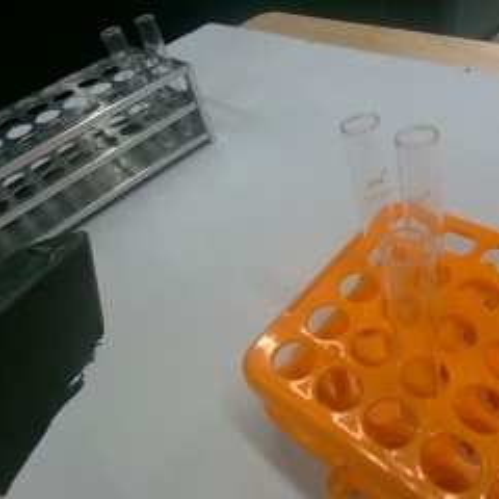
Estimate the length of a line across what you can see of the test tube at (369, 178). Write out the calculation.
True size ≈ 4.2 cm
Endpoints: (358, 116), (377, 216)
Apparent size = √((377 - 358)² + (216 - 116)²) = 102 px
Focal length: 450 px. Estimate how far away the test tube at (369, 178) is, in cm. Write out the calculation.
Distance = focal length · true size / apparent size = 450 · 4.2 / 102 = 18.5 cm
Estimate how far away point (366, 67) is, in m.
0.46
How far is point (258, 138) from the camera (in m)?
0.40
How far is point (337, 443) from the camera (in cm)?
16.0
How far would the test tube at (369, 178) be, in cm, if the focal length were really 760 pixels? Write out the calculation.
Distance = focal length · true size / apparent size = 760 · 4.2 / 102 = 31.3 cm
